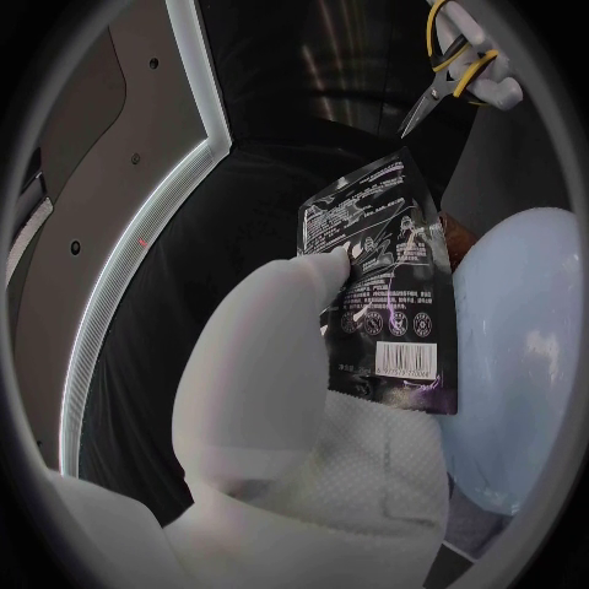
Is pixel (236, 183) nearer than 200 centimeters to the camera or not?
Yes

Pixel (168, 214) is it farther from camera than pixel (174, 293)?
Yes

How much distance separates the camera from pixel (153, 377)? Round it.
63 centimeters

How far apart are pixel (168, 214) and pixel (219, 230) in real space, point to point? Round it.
59 centimeters

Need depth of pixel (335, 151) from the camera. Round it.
97 centimeters

